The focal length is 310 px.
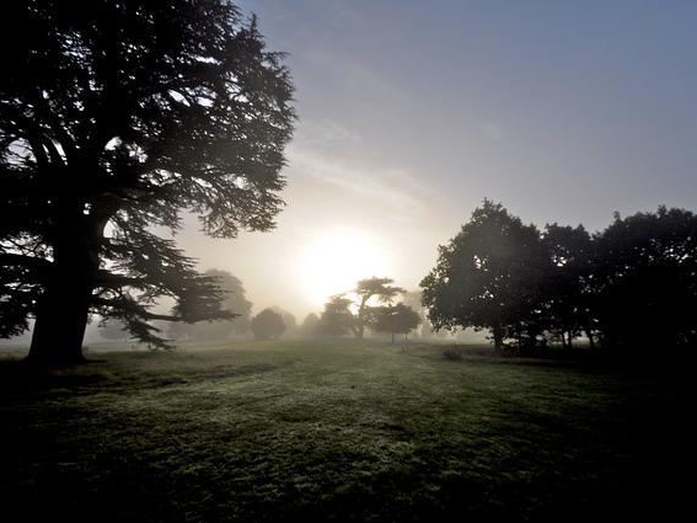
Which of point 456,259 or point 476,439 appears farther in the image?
point 456,259

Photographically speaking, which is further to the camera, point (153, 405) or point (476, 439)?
point (153, 405)

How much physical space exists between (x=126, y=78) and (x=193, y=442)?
446 inches

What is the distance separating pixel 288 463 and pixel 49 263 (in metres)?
12.2

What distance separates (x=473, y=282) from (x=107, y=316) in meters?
25.5

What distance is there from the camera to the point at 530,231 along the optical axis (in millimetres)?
27737

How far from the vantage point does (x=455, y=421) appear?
5.75m

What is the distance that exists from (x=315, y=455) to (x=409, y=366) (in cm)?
1117

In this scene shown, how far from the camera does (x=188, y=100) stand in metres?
12.0

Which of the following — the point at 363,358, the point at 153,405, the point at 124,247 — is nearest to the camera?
the point at 153,405

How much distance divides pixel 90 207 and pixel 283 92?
914 centimetres

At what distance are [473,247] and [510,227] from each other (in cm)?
361

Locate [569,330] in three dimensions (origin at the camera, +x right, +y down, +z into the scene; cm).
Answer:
(1747, 543, 2497)

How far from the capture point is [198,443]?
4.37 metres

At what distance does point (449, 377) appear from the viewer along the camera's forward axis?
1129 centimetres

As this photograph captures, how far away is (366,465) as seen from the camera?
3.88 meters

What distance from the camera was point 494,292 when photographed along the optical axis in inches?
1039

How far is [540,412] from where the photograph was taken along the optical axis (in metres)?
6.48

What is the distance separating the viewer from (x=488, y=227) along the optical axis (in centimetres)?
2851

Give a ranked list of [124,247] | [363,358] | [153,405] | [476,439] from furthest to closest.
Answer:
1. [363,358]
2. [124,247]
3. [153,405]
4. [476,439]

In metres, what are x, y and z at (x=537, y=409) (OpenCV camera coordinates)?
(4.06, 3.16, 6.78)

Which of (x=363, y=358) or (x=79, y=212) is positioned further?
(x=363, y=358)

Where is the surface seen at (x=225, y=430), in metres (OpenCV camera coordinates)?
(-1.95, 2.67, 4.92)
